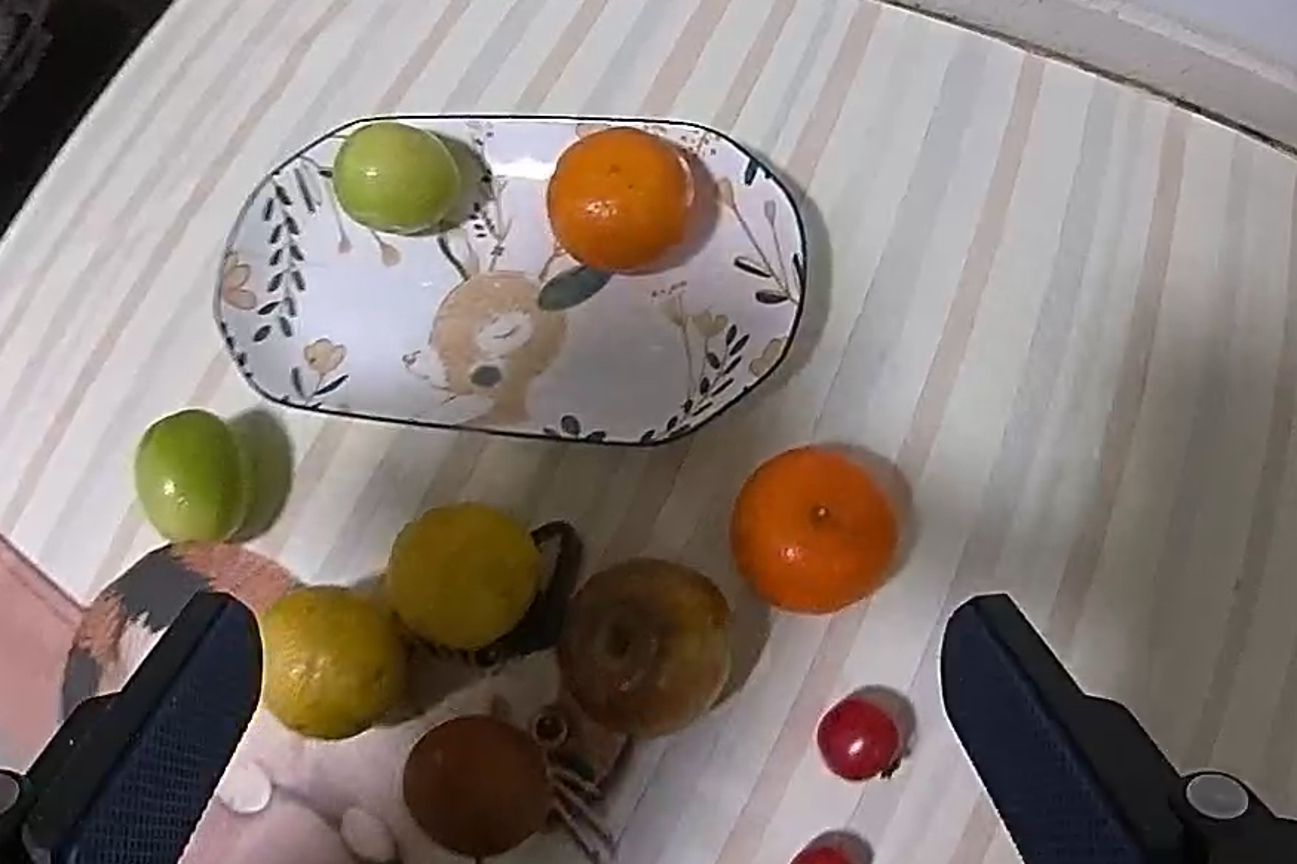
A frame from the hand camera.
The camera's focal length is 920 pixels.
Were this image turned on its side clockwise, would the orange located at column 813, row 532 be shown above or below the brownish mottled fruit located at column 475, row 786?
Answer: below
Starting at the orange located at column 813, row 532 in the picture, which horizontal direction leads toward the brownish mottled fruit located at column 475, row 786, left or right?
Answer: left
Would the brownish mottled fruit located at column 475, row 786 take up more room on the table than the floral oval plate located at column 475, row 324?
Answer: no
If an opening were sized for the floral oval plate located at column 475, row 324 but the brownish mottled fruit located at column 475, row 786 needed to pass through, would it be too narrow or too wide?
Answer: too wide
